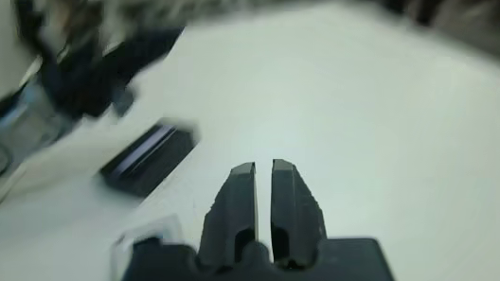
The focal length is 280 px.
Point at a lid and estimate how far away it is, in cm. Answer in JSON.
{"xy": [147, 157], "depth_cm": 31.9}
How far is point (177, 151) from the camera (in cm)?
34.1
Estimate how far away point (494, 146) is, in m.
0.328
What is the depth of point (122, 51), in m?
0.283
